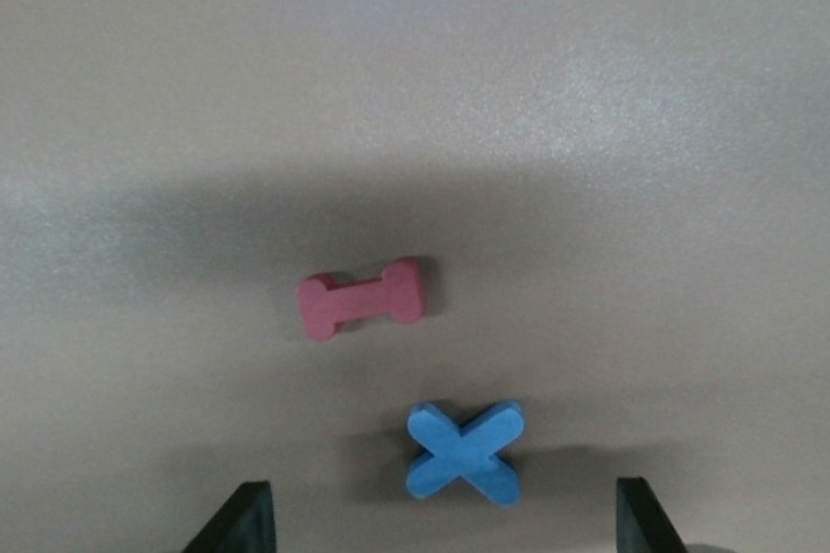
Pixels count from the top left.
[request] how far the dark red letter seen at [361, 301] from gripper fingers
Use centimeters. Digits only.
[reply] 5.8
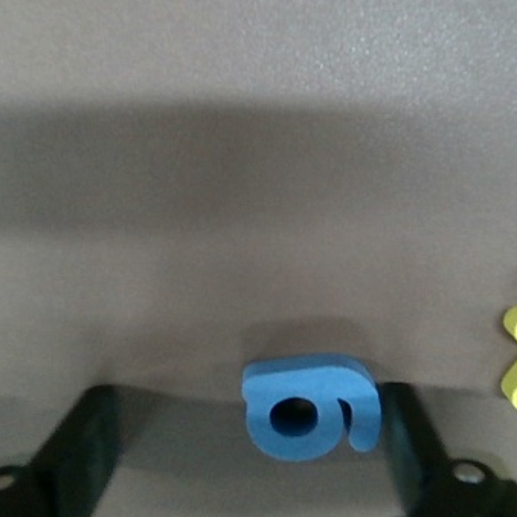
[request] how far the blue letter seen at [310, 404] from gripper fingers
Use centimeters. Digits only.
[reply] 2.7
